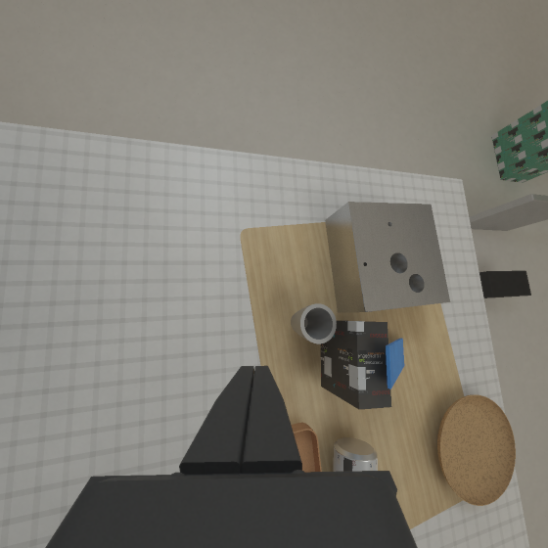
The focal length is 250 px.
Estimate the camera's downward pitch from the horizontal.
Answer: 72 degrees
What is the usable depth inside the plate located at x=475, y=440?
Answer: 1.7 cm
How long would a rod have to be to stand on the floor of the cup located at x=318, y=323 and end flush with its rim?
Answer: 5.7 cm
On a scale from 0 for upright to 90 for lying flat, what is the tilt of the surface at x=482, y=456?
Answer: 90 degrees
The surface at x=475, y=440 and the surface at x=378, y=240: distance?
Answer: 36.8 cm
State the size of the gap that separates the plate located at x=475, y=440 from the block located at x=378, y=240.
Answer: 15.6 cm
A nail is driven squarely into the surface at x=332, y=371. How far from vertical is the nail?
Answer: 90 degrees
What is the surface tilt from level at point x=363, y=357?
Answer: 0 degrees
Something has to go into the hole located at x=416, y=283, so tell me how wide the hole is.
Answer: 2.6 cm
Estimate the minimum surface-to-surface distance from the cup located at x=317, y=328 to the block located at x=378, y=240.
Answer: 3.8 cm
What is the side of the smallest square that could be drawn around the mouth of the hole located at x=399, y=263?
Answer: 2.8 cm
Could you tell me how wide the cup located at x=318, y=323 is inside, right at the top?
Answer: 3.7 cm
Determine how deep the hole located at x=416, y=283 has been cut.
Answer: 1.8 cm
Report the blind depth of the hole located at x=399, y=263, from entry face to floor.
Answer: 1.9 cm
